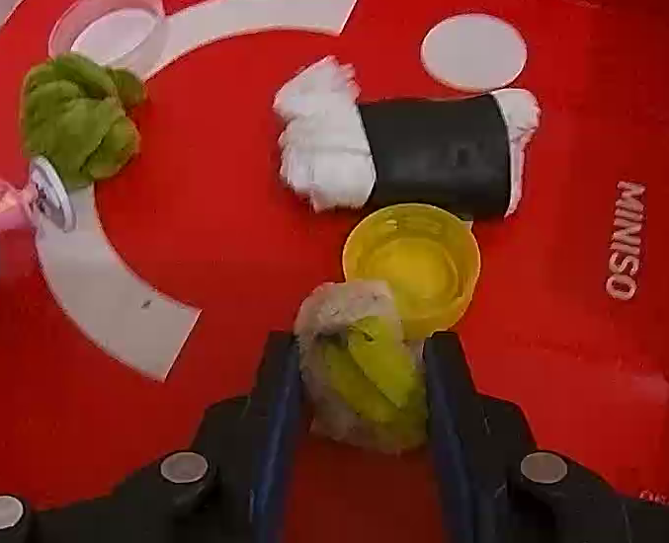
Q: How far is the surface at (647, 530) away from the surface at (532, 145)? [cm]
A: about 11.4 centimetres
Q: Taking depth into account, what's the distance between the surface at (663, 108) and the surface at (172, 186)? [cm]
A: about 14.5 centimetres
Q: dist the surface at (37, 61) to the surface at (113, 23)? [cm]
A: about 3.2 centimetres
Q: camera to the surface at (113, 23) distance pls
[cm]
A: about 19.3 centimetres
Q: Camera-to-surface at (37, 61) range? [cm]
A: about 19.2 centimetres
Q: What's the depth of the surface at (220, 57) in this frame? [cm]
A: about 18.3 centimetres
